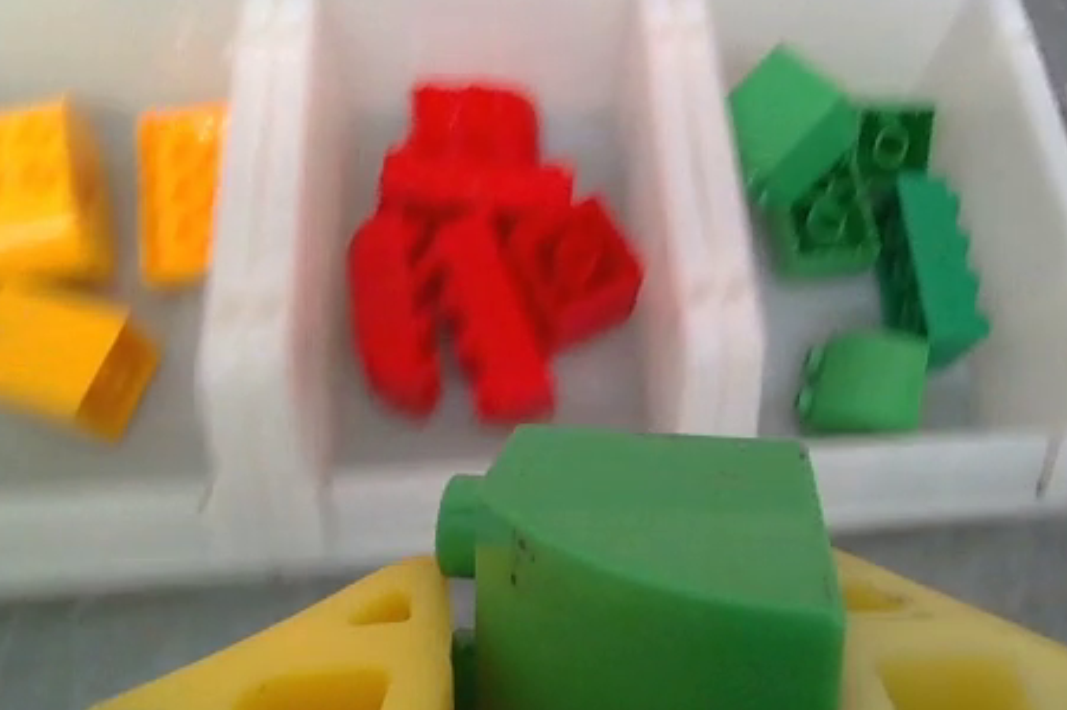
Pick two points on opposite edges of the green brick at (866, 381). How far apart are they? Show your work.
Physical span ≈ 3.9 cm
Edges: (803, 381), (923, 381)
Apparent span = 923 − 803 = 120 px
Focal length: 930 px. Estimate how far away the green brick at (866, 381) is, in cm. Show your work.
Depth = focal length × physical span ÷ apparent span = 930 × 3.9 ÷ 120 = 30.2 cm
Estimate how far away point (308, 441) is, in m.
0.244
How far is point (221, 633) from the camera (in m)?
0.270
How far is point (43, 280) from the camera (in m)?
0.289
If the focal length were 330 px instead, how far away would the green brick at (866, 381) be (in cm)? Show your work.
Depth = focal length × physical span ÷ apparent span = 330 × 3.9 ÷ 120 = 10.7 cm
